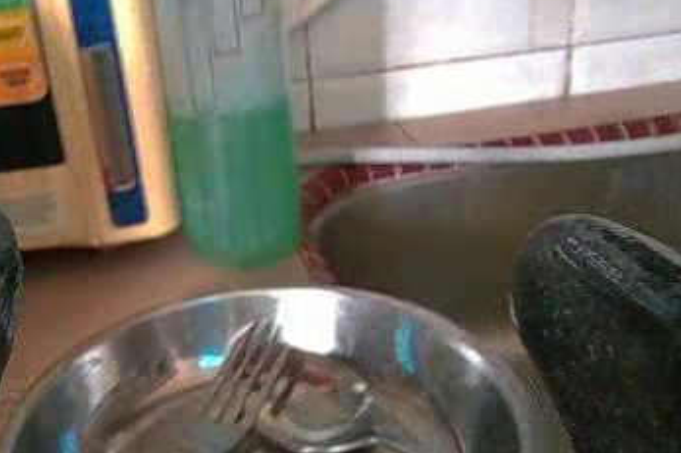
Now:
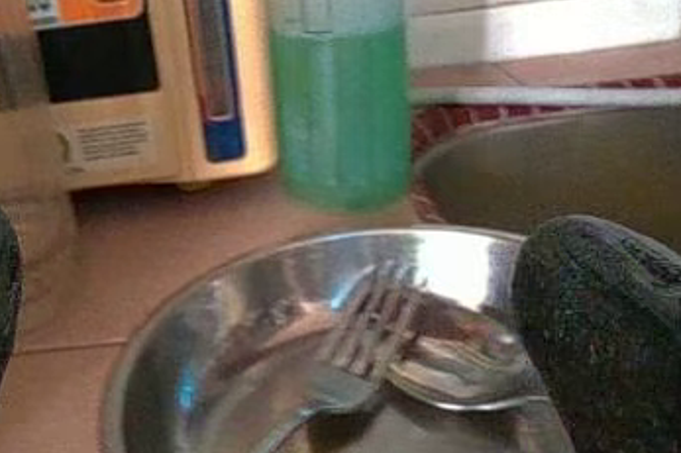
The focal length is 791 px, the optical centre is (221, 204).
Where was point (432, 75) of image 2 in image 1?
[336, 134]
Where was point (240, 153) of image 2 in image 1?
[143, 219]
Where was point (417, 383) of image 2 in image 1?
[279, 430]
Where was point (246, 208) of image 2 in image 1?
[150, 268]
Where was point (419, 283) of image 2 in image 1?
[286, 339]
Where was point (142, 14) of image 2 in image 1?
[46, 97]
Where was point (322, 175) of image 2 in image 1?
[218, 237]
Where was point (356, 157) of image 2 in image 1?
[247, 221]
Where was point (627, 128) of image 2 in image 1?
[508, 183]
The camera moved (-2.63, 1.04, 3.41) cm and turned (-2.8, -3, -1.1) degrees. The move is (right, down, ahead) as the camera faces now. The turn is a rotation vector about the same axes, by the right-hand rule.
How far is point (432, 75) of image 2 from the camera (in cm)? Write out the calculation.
In image 1: (336, 134)
Lens distortion: small
Without the rotation = (336, 134) rotated by (2.8, 3, 1.1) degrees = (381, 97)
Parallax in x = 381 - 432 = -51 px
Pixels from centre = 381 - 221 = 160 px
Depth = (focal length * move right - pixels from centre * move ahead) / parallax = (791 * (-2.63) - 160 * 3.41) / (-51) = (-2080.33 - 545.6) / (-51) = -2625.93 / (-51) = 51.5 cm
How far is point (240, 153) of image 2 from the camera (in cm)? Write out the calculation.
In image 1: (143, 219)
Lens distortion: small
Without the rotation = (143, 219) rotated by (2.8, 3, 1.1) degrees = (185, 179)
Parallax in x = 185 - 240 = -55 px
Pixels from centre = 185 - 221 = -36 px
Depth = (focal length * move right - pixels from centre * move ahead) / parallax = (791 * (-2.63) - (-36) * 3.41) / (-55) = (-2080.33 - (-122.76)) / (-55) = -1957.57 / (-55) = 35.6 cm
